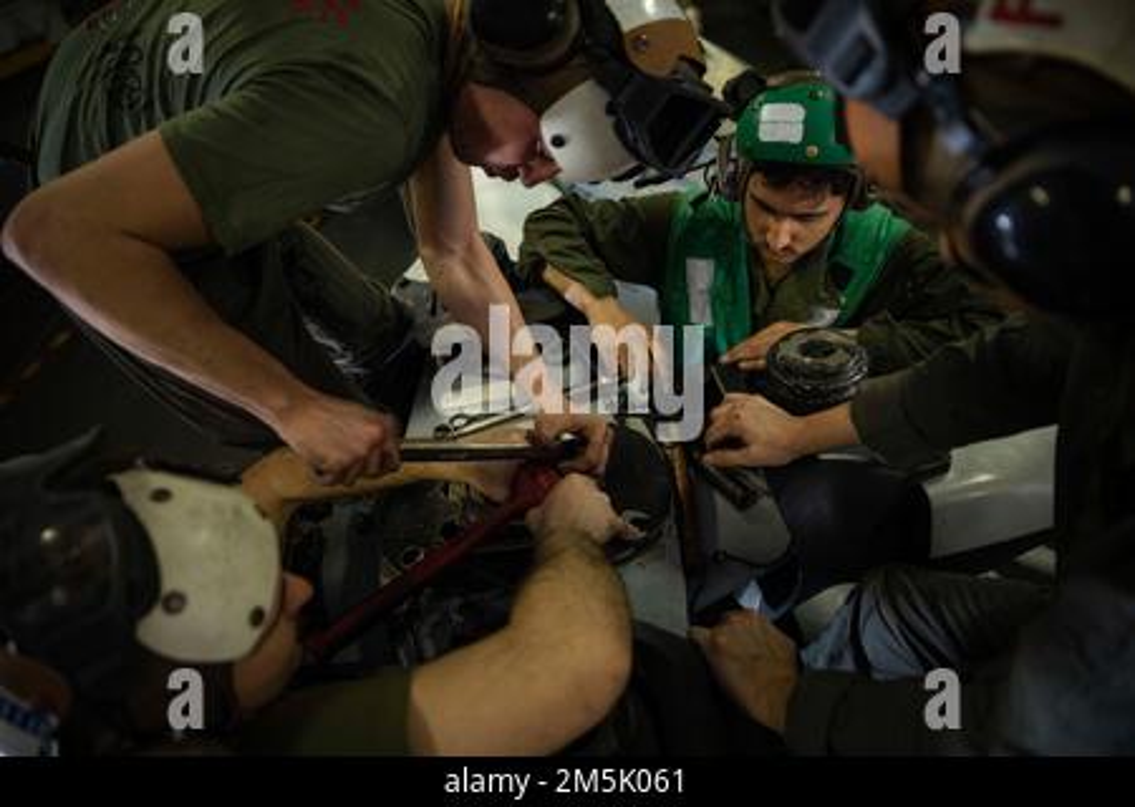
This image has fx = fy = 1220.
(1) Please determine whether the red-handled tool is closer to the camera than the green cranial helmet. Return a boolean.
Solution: True
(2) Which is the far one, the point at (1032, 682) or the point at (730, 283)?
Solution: The point at (730, 283)
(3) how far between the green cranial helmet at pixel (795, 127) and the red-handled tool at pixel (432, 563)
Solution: 0.97 m
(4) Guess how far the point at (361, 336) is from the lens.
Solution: 2.45 m
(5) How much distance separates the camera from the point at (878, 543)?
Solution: 2.19 m
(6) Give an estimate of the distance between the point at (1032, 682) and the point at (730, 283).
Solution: 1.16 m
